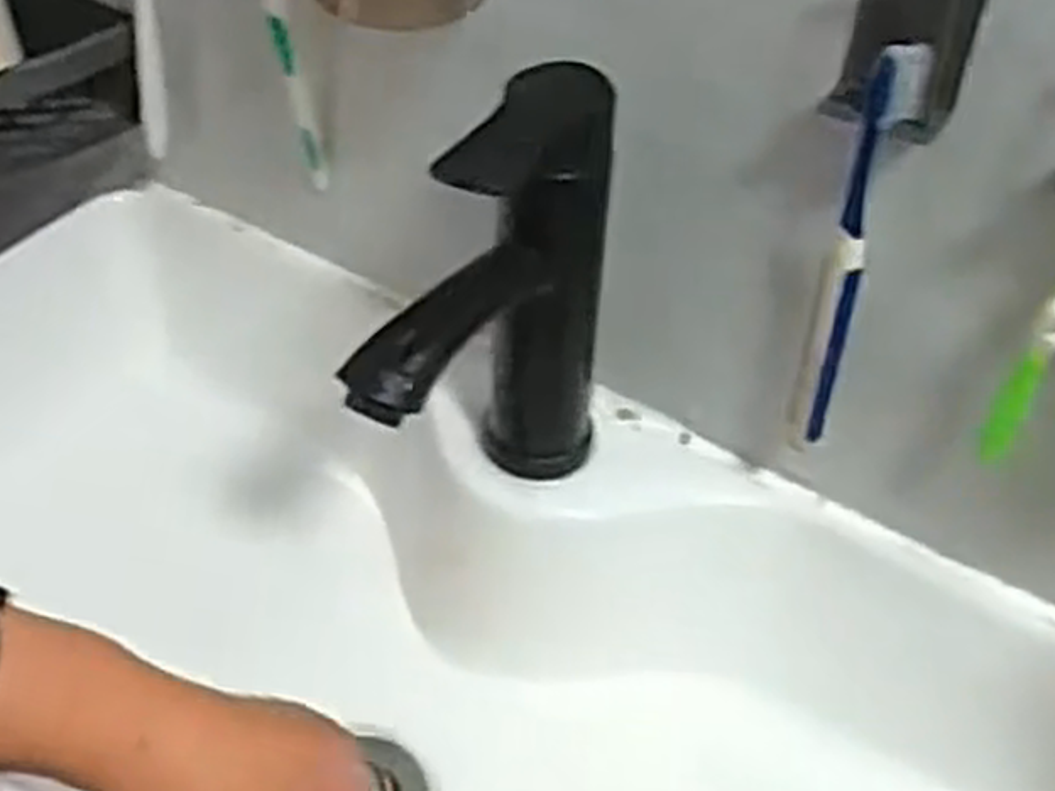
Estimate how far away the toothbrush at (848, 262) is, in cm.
49.0
